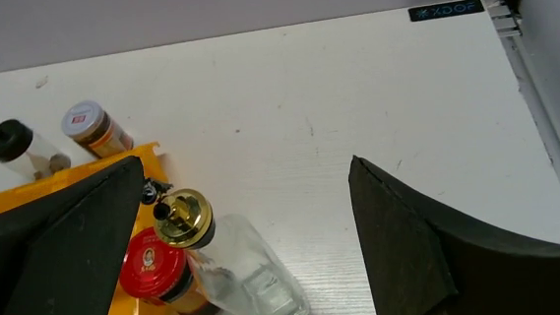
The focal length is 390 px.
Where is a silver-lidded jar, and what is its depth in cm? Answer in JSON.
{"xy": [88, 123], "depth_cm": 54.0}
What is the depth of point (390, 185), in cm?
11.0
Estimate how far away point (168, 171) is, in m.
0.57
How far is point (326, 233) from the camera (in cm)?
46.1
